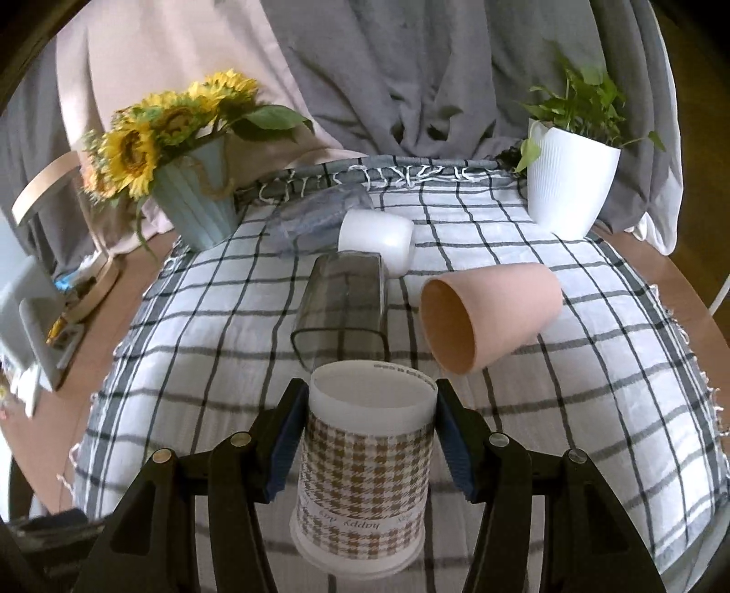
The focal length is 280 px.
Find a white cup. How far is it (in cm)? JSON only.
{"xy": [368, 231], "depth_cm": 24.8}
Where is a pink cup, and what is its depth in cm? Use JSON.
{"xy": [480, 314], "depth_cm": 15.9}
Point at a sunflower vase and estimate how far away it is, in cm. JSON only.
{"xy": [194, 188], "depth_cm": 30.5}
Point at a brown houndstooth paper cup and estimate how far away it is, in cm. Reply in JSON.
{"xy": [368, 433], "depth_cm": 8.3}
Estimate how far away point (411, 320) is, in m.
0.25
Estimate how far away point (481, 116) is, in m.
0.34
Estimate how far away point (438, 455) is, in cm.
16.5
